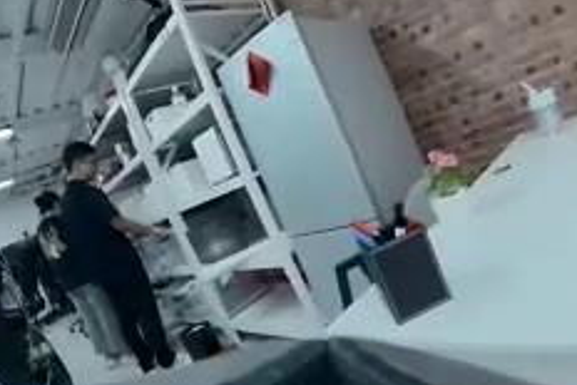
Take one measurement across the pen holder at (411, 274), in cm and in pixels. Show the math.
True span ≈ 8.4 cm
Edges: (382, 289), (435, 262)
Apparent span = √((435 - 382)² + (289 - 262)²) = 59 px
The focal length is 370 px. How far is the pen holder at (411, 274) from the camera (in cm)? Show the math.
Depth = focal length × true span / apparent span = 370 × 8.4 / 59 = 52.7 cm
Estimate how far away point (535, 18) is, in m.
1.382
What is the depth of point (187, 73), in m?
2.484
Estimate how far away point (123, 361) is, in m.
2.590
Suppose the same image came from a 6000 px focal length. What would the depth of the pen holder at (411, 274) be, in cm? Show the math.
Depth = focal length × true span / apparent span = 6000 × 8.4 / 59 = 854.2 cm
